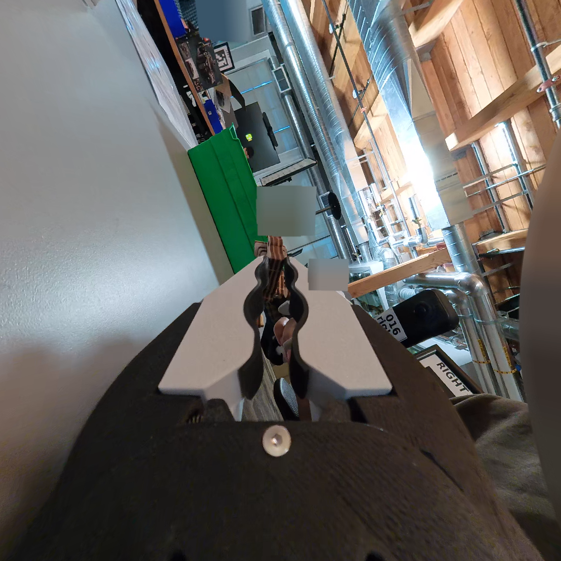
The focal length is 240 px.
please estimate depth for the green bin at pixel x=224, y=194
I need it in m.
0.451 m
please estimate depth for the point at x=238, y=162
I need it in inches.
17.5 in
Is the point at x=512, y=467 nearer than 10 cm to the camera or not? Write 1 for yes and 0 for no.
0
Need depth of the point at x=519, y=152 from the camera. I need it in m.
2.311 m
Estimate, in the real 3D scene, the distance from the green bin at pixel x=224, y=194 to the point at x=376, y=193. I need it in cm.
468.6 cm
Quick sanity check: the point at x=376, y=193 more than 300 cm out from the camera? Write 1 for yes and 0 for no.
1
